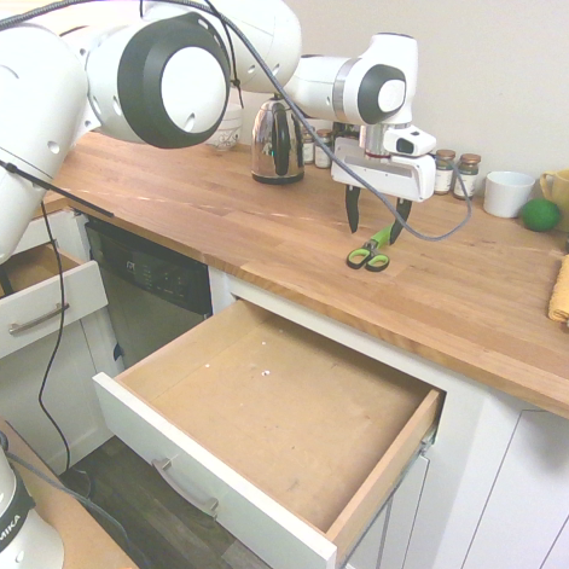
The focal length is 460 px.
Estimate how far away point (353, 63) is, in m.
0.677
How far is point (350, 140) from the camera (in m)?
0.855
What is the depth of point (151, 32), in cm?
36.2
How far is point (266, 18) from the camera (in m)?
0.475
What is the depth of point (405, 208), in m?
0.828
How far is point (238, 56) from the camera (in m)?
0.479
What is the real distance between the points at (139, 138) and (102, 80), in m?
0.054
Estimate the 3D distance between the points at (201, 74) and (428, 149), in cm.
49.3
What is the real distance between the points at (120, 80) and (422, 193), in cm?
55.3
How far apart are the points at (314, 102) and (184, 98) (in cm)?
39.8
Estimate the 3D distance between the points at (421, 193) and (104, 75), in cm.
55.5
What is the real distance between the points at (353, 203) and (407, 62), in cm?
26.4
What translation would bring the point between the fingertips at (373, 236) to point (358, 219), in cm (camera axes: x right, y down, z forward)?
-2.9, -3.5, 1.1
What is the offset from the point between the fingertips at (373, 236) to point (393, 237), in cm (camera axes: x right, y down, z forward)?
2.7, 0.7, -4.3
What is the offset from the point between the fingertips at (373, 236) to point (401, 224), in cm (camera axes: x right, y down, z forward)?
4.0, -1.6, -5.3
